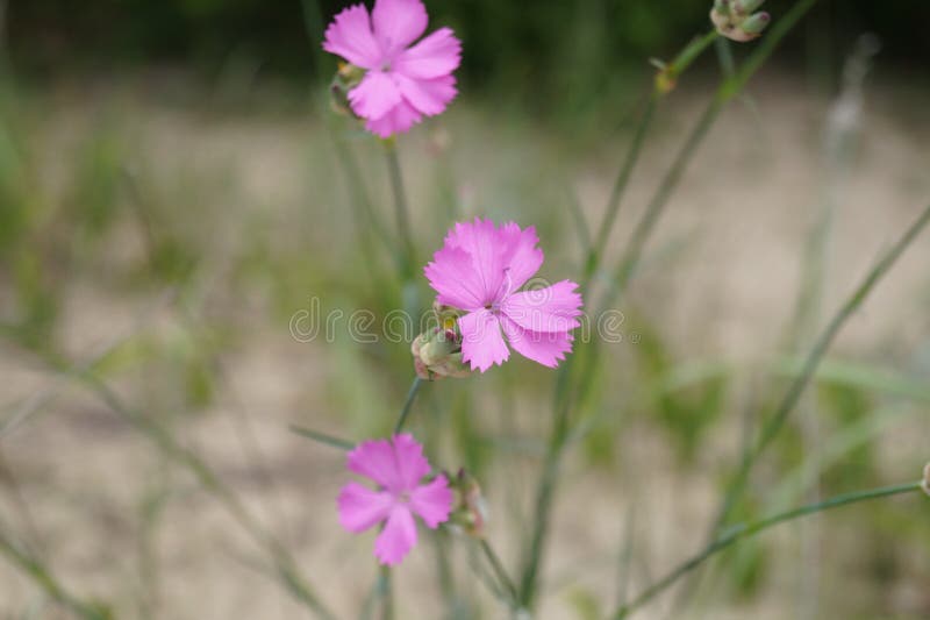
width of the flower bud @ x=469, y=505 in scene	0.6 centimeters
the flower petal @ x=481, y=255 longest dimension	1.2 centimeters
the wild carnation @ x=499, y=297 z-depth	19.0 centimeters
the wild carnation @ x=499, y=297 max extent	2.5 centimeters
